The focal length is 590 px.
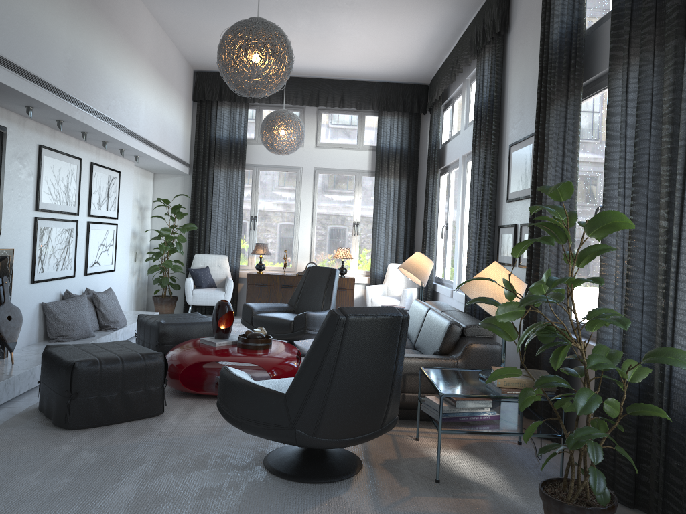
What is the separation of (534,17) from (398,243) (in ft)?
13.6

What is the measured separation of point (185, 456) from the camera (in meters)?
2.87

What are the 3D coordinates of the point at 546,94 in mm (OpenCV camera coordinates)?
(1307, -893, 3805)

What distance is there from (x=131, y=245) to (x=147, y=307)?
3.79ft

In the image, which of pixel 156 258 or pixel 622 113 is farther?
pixel 156 258

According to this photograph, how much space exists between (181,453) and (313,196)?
554cm

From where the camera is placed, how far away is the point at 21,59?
3561 mm

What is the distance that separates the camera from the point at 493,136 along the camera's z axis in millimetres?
5043

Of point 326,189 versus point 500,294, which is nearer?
point 500,294

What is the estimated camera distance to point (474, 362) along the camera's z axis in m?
3.44

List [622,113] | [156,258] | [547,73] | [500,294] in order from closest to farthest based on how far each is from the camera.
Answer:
[622,113], [500,294], [547,73], [156,258]

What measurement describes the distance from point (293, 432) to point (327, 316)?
51 cm

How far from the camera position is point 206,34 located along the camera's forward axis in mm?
6590

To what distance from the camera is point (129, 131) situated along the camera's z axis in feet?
18.3

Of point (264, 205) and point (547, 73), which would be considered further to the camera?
point (264, 205)

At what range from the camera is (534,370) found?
3.00m

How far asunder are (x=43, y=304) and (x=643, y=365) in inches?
171

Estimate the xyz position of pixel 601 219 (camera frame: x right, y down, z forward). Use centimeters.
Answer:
(90, -5, 206)

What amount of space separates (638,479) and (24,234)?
168 inches

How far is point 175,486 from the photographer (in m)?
2.53

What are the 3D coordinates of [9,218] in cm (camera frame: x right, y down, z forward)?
(-239, -11, 424)

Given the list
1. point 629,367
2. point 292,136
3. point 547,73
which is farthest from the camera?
point 292,136

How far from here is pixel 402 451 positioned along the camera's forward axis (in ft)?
10.2
